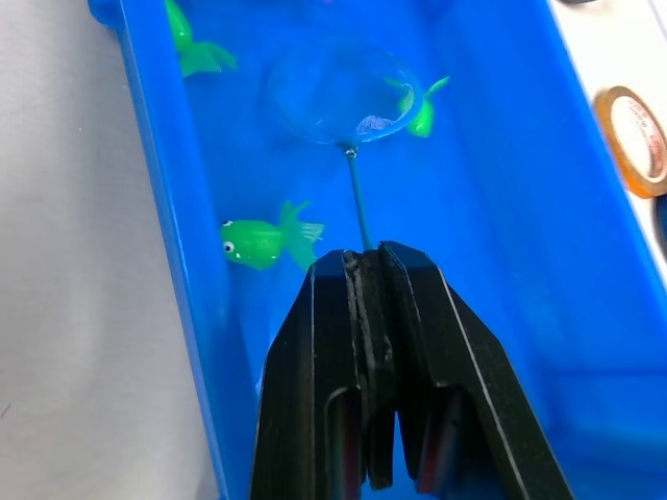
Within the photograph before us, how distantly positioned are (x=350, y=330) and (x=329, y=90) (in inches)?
5.42

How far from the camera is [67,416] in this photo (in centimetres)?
13.7

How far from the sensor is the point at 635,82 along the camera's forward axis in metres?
0.39

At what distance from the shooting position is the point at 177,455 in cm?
14.7

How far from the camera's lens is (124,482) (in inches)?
5.45

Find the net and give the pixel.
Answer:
(339, 96)

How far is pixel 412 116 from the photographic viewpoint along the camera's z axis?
17.4cm

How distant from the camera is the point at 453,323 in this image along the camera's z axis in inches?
2.49

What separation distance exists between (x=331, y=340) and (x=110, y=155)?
0.15 metres

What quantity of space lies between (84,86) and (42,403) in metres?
0.12

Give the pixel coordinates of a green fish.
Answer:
(421,124)

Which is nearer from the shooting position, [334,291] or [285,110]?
[334,291]

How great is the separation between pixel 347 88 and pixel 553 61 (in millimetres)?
97

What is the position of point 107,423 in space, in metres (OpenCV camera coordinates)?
(-0.079, 0.062, 0.141)

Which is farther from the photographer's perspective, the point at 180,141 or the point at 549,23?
the point at 549,23

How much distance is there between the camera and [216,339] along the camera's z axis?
0.09m

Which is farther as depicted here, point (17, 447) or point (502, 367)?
point (17, 447)

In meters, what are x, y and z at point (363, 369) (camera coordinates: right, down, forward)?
(0.004, 0.019, 0.062)

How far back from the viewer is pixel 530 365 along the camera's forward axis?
0.700ft
